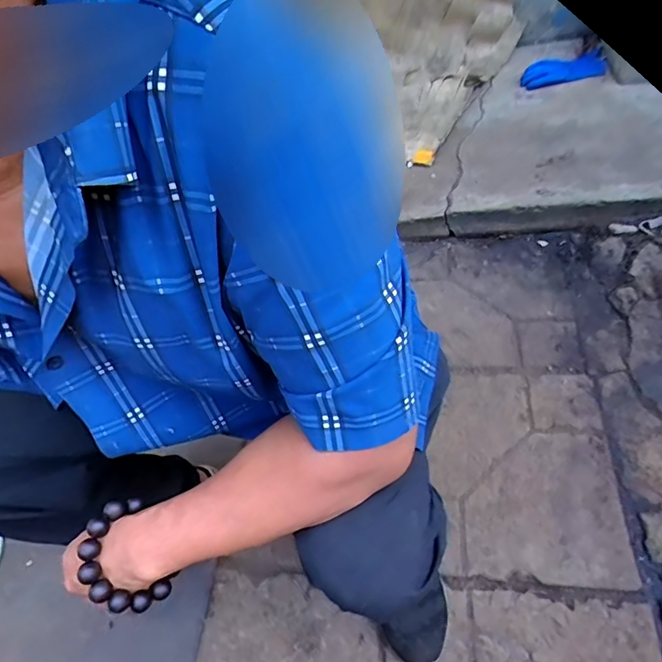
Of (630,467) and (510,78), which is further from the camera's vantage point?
(510,78)

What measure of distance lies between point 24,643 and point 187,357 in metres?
0.854

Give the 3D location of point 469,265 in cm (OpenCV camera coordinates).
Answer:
(35.6, -16.8, 124.1)

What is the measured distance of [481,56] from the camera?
63.31 inches

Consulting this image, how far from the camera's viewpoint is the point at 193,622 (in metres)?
0.834

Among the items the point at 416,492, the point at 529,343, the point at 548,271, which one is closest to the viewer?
the point at 416,492

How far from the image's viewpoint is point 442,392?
20.11 inches

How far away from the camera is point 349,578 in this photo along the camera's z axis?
0.376m

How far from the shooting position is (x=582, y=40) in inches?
62.73

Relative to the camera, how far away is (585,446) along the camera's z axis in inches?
35.09

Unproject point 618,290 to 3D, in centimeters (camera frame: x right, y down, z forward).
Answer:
(65.1, -9.1, 109.1)

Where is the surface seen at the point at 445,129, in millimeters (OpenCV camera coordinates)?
(342, -601, 1441)

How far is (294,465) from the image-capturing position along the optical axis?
0.368m

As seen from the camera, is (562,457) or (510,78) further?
(510,78)

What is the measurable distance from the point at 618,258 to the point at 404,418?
1051 mm

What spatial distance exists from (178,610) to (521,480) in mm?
653

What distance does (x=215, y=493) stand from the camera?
0.386 m

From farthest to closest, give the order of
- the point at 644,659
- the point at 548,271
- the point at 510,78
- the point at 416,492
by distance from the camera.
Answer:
the point at 510,78 → the point at 548,271 → the point at 644,659 → the point at 416,492

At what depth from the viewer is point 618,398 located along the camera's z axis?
3.135 ft

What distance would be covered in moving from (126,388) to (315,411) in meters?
0.179

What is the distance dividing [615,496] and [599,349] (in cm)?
31.5

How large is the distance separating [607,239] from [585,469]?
0.641 metres

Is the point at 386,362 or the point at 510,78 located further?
the point at 510,78
